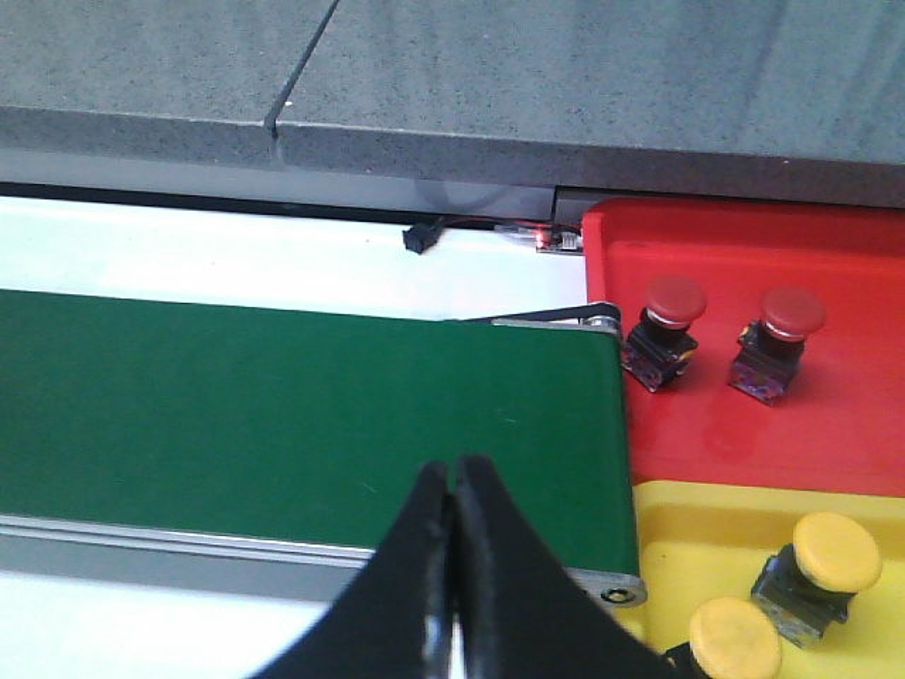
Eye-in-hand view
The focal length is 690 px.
**Express, in the camera's frame, the shift needed to bring the red button near column 793, row 314 to the location of the yellow tray near column 709, row 536: left/right, up/down, forward/back.**
left: 5.8 centimeters, down: 12.5 centimeters and back: 2.1 centimeters

**can you tell me if the yellow cap near column 837, row 552 is down or up from the red tray near column 835, row 437 in the picture?**
down

**Is the measured width of the yellow cap near column 837, row 552 above 2 centimeters?**
yes

